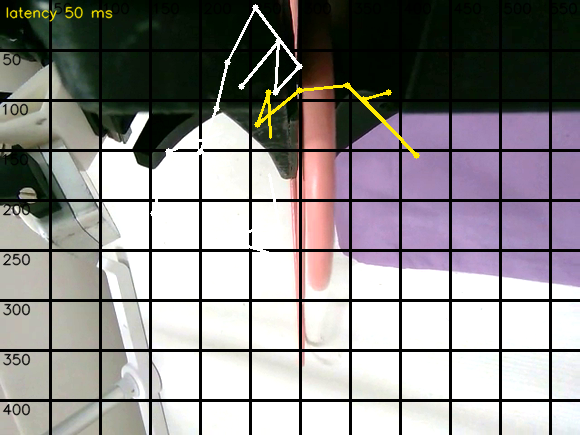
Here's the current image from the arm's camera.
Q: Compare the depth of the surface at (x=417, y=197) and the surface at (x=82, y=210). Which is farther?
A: The surface at (x=417, y=197)
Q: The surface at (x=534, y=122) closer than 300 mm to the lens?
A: Yes
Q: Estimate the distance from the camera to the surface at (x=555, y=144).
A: 156 mm
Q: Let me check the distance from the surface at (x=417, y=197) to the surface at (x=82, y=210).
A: 162 mm
